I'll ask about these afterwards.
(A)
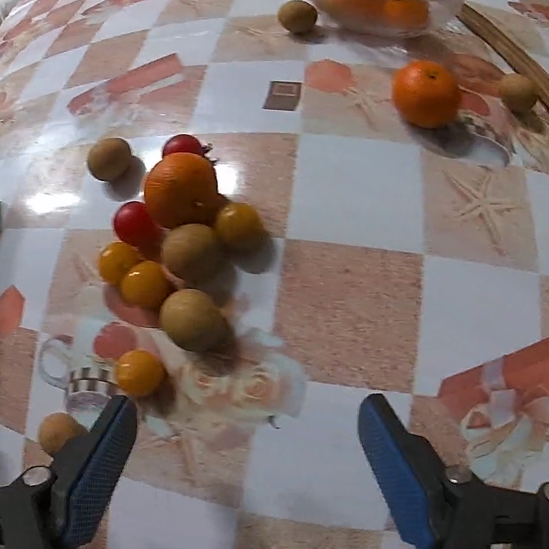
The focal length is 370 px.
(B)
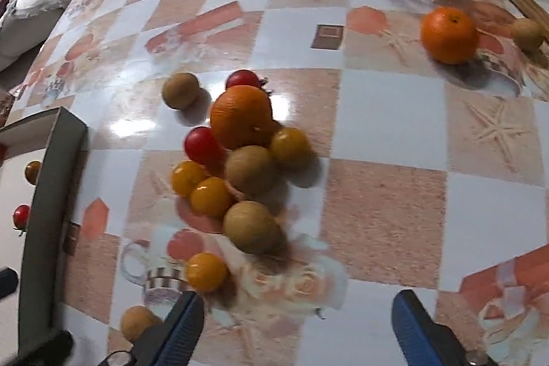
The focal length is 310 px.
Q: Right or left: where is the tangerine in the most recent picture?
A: Right.
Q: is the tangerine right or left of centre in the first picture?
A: Right.
